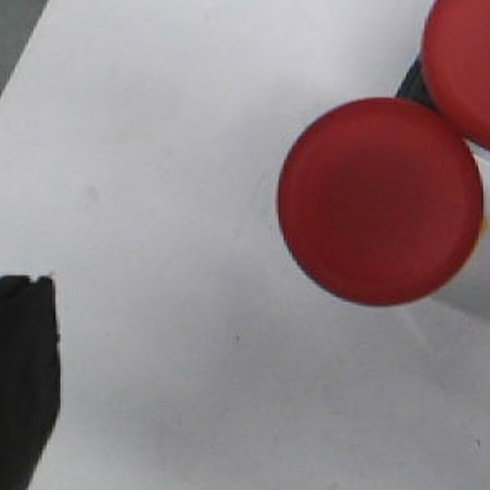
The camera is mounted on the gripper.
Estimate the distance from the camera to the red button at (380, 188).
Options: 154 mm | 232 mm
154 mm
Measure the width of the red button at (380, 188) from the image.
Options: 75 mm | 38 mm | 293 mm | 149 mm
38 mm
